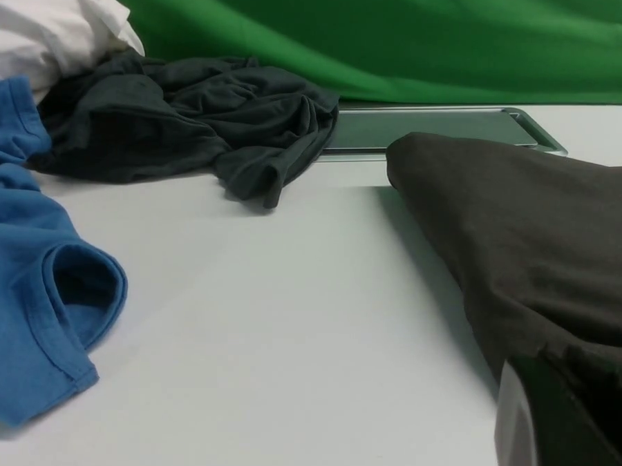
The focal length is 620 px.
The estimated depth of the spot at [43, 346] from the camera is 309 millimeters.
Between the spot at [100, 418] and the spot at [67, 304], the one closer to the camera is the spot at [100, 418].
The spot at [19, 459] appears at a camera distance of 278 millimeters.
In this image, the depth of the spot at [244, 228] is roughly 451 millimeters.
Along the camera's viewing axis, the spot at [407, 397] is 317 millimeters out.
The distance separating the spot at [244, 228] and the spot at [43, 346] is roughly 175 millimeters.
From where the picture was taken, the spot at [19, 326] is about 314 millimeters away.
